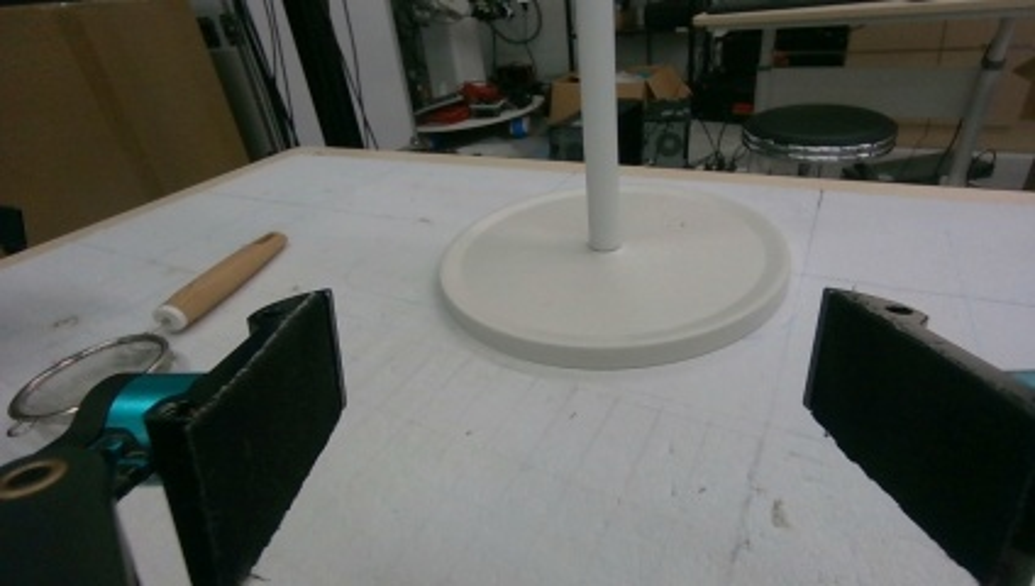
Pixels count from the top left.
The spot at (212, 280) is 16mm above the table.
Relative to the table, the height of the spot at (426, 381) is 0mm.
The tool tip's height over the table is 93mm.
